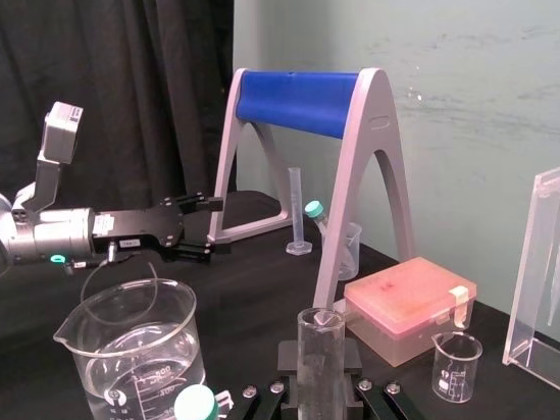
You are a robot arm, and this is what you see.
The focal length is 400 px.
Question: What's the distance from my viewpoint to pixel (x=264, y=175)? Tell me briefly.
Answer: The depth of pixel (x=264, y=175) is 149.8 centimetres.

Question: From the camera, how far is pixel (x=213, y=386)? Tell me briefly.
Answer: Seen from the camera, pixel (x=213, y=386) lies at a depth of 38.5 centimetres.

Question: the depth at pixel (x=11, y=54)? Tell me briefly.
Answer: Looking through the camera, pixel (x=11, y=54) is about 107.1 centimetres away.

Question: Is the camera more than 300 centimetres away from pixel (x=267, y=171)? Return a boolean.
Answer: False

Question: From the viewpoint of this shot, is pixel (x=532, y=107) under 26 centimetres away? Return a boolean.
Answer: False

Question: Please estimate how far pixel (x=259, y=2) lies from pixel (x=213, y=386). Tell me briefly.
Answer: The real-world distance between pixel (x=259, y=2) and pixel (x=213, y=386) is approximately 117.7 centimetres.

